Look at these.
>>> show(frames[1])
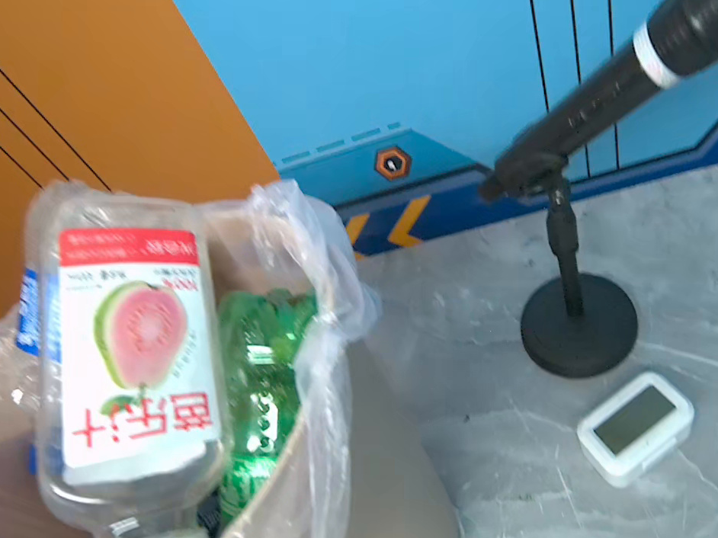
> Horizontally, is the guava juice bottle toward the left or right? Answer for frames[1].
Left
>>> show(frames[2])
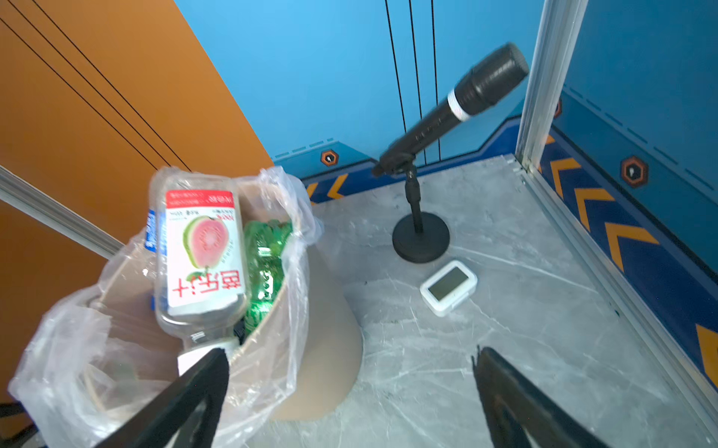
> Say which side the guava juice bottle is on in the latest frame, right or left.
Left
